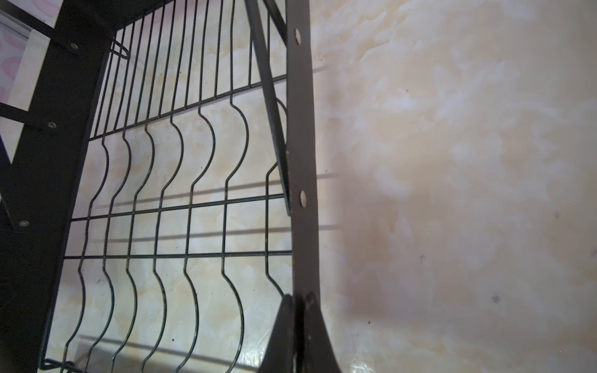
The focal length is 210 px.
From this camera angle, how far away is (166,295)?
0.616 ft

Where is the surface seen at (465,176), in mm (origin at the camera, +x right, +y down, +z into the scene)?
(105, -7, 130)

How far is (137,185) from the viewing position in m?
0.23

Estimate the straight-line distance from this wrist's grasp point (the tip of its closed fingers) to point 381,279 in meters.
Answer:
0.07

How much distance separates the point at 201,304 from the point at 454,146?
21.9 centimetres

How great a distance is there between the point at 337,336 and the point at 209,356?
0.11 meters

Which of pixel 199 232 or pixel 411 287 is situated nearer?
pixel 411 287

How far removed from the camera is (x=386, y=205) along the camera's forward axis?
14.3 centimetres

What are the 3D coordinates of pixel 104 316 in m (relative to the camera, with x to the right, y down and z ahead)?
(-0.195, 0.123, 0.212)

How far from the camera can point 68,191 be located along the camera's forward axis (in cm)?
22.3

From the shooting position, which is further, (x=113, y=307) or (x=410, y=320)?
(x=113, y=307)

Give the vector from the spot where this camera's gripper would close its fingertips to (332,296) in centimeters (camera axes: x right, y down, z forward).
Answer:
(2.6, 2.0, 5.1)

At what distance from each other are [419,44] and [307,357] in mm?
197

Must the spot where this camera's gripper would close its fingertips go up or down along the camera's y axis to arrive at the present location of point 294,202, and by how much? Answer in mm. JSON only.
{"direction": "up", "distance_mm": 44}

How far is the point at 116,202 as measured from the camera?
9.34 inches

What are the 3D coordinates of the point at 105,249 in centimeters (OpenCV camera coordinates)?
(-20.9, 6.3, 22.8)

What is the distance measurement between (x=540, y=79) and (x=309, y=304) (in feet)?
0.59

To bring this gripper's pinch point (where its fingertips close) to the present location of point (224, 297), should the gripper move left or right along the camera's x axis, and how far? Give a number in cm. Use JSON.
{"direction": "left", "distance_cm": 5.8}

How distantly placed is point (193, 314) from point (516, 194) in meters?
0.24

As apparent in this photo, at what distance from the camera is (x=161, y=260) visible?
7.73 inches

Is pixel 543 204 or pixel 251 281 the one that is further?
pixel 251 281

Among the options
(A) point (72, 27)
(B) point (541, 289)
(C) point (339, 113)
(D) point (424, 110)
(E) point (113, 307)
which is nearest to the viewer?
(B) point (541, 289)

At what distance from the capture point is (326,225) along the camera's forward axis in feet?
0.51

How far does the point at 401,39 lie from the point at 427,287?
16.9 cm

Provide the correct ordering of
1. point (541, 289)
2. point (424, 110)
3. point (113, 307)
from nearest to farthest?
point (541, 289) → point (424, 110) → point (113, 307)

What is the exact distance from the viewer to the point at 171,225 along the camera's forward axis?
0.20m

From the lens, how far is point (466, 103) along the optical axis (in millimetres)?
137
